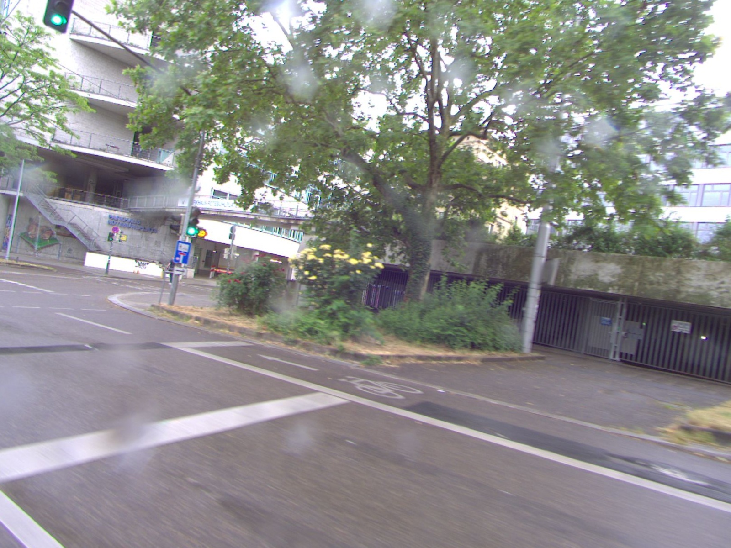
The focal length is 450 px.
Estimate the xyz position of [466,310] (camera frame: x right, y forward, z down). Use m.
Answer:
(2.97, 12.94, 1.02)

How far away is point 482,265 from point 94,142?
116 feet

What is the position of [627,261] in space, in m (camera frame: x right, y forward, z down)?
(10.11, 16.82, -0.45)

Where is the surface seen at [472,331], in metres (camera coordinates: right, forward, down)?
(2.95, 12.19, 1.51)

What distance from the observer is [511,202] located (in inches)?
681

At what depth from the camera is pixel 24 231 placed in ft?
129

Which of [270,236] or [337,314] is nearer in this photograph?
[337,314]

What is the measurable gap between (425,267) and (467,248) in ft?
22.7

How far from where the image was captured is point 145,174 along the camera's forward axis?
42428mm

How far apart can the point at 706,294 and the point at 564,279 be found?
4.89 metres

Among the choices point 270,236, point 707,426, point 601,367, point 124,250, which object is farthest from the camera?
point 270,236

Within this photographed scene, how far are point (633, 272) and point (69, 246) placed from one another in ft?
134

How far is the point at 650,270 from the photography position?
16.2 meters

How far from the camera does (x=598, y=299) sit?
59.8 feet

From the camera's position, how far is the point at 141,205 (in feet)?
145

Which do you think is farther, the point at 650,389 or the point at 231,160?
the point at 231,160

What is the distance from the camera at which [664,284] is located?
1578 cm

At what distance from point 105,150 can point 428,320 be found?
38.1 m

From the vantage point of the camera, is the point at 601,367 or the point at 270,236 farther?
the point at 270,236

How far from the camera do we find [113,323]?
35.3 ft

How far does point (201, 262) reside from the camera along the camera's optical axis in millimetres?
51106

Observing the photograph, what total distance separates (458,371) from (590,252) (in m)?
11.3

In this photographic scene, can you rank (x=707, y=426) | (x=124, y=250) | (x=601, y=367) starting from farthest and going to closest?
1. (x=124, y=250)
2. (x=601, y=367)
3. (x=707, y=426)
